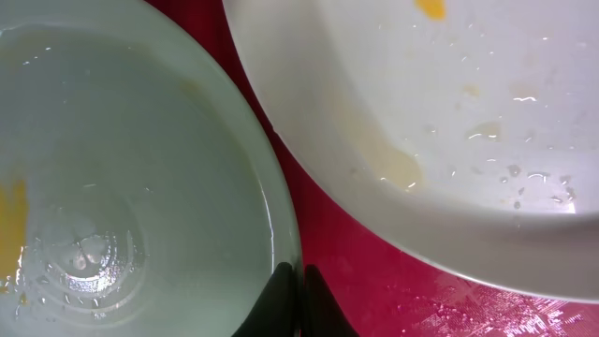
> How far does the camera sit from the point at [94, 138], in mm?
approximately 112 mm
> Tell me the distance from the camera to the white plate at pixel [449, 123]. [mm]
approximately 92 mm
> Camera-to-point at [105, 92] range, in mm?
approximately 107 mm
> What's the distance from my viewpoint to the point at [439, 60], in mm?
approximately 89 mm
> Not the pixel distance, the real one: how far is the point at [94, 138] from the white plate at pixel [449, 123], in mm?
approximately 123 mm
> Is the point at [584, 93] less than 50 mm from the camera? (yes/no)
no
> What's the depth to the point at [376, 44], in mm?
approximately 91 mm
